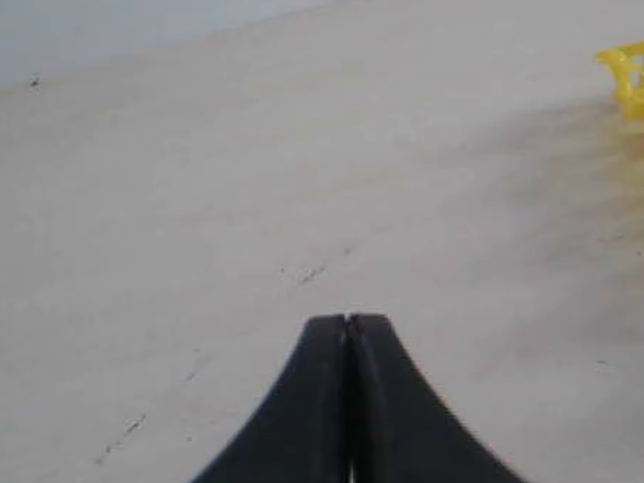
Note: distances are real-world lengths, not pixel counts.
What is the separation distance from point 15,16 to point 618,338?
559 millimetres

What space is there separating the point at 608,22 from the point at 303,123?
23.8 centimetres

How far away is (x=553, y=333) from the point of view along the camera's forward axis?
31.3 centimetres

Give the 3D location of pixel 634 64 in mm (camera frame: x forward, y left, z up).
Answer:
(388, -175, 99)

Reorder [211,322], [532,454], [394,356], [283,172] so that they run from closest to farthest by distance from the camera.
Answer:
1. [394,356]
2. [532,454]
3. [211,322]
4. [283,172]

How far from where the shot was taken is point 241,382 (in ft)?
1.091

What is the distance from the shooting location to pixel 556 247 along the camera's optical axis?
350mm

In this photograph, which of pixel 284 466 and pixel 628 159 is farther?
pixel 628 159

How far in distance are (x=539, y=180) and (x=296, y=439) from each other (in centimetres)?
33.7

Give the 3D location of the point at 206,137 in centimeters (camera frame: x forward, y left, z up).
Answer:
(50.7, 8.3, 7.5)

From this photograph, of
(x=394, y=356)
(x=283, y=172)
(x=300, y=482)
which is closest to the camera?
(x=300, y=482)

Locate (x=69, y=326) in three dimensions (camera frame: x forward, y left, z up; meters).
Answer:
(0.390, 0.135, -0.045)

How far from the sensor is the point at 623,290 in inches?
12.68

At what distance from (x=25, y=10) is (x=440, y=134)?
0.400m

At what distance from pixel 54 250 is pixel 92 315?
0.250 feet

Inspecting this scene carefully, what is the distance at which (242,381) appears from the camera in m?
0.333

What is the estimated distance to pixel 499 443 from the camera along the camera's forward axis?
26.2cm

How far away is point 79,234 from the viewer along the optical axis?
0.454 m

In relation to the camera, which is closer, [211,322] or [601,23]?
[211,322]

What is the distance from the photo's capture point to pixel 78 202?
0.482 metres

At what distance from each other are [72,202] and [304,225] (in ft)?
0.576

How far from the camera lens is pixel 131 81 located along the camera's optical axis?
2.005ft

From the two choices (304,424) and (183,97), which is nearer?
(304,424)
